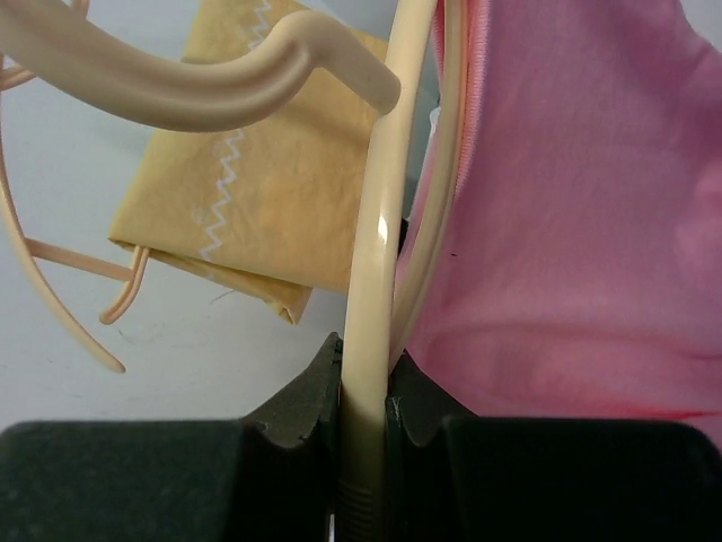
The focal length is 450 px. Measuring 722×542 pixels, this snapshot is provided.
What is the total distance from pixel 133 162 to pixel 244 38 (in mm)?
231

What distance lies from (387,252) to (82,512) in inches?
3.21

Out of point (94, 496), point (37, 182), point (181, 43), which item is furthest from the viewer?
point (181, 43)

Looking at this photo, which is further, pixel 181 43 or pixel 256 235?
pixel 181 43

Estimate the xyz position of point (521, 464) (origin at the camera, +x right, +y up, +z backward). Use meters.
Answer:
(0.011, -0.014, -0.032)

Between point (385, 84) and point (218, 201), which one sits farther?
point (218, 201)

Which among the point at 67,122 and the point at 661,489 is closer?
the point at 661,489

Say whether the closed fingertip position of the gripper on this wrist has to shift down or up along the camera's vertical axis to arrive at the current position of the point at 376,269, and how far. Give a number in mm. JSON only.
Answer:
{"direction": "up", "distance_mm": 24}

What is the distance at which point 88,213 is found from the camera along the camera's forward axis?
1.509ft

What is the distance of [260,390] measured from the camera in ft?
1.889

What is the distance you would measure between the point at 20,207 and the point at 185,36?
0.864 ft

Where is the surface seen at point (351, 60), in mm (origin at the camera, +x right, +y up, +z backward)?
(-3, 49, -101)

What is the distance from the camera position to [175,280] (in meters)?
0.518

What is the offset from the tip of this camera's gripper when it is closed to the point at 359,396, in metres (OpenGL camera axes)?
(0.000, -0.004, 0.049)

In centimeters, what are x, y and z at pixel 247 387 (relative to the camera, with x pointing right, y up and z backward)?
(-15.2, -14.5, -56.6)

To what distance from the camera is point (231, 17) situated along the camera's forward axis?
329 mm

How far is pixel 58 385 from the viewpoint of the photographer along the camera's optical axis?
17.74 inches

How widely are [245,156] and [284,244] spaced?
0.226 feet

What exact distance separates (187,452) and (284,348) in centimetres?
57.7

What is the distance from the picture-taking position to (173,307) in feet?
1.695

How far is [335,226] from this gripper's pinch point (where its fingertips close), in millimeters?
205

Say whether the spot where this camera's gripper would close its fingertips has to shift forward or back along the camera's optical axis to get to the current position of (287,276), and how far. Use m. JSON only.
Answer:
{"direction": "forward", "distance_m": 0.179}

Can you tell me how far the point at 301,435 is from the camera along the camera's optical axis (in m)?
0.069

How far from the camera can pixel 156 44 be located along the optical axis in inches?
19.73

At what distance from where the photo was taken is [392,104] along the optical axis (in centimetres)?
11.5

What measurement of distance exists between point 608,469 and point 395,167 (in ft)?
0.290

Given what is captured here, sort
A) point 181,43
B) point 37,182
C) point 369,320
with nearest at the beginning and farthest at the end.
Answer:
point 369,320, point 37,182, point 181,43
